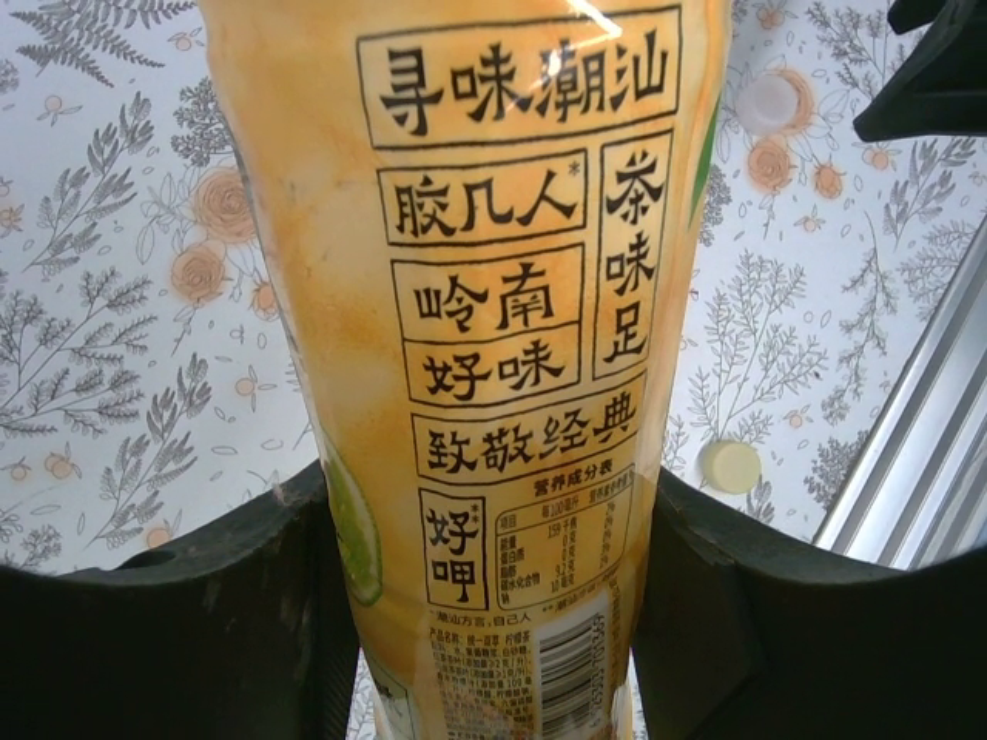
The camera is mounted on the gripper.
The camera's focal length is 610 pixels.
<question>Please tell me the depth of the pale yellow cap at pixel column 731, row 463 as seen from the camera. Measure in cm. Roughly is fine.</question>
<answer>35 centimeters</answer>
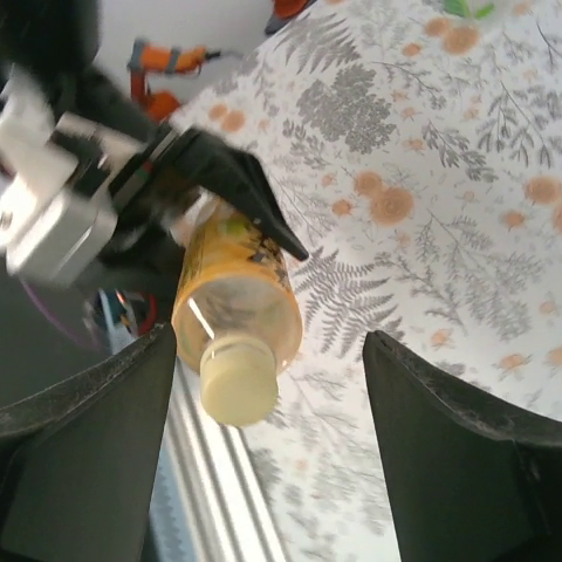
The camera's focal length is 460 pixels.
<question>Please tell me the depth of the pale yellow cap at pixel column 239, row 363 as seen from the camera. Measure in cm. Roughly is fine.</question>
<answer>17 centimeters</answer>
